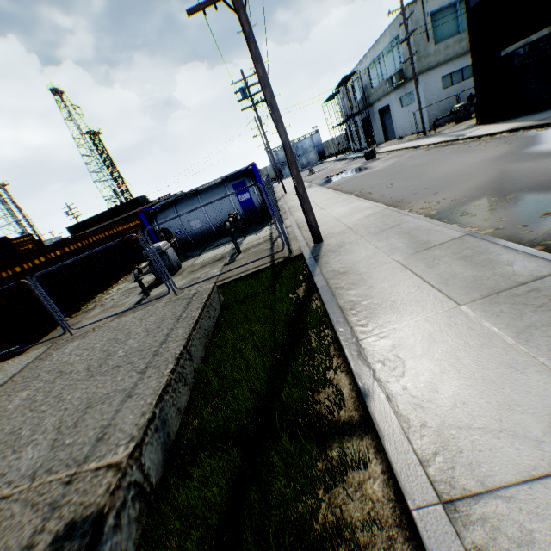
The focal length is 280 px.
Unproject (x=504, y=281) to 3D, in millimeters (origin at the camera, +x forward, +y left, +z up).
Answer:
(3500, -2915, -82)

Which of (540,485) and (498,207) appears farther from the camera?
(498,207)

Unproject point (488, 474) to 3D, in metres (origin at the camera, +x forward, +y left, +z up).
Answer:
(1.86, -1.44, -1.34)

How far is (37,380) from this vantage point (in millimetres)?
5125

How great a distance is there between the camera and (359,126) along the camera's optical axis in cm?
4069

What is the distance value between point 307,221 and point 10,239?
104ft

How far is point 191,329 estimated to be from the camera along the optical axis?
4.60 m

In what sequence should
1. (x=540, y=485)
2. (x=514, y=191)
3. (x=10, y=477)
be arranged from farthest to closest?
(x=514, y=191) > (x=10, y=477) > (x=540, y=485)

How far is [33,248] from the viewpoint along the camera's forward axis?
30.7 metres

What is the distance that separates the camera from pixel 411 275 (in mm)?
4469

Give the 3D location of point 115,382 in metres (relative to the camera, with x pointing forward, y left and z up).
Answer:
(3.92, 2.27, -1.52)

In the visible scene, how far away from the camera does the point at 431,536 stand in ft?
5.56

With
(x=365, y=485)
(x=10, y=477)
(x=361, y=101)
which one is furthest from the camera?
(x=361, y=101)

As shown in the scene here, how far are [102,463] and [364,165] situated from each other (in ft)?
81.4

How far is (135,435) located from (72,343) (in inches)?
195

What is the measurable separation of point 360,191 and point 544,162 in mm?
6864

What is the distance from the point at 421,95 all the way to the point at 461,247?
2801 centimetres

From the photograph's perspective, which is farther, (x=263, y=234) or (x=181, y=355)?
(x=263, y=234)

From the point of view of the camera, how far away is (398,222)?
6953 millimetres

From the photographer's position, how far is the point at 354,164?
2700 cm

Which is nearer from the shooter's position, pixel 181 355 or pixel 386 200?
pixel 181 355

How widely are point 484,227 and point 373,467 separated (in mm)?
5200

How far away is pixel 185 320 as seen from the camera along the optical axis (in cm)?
504
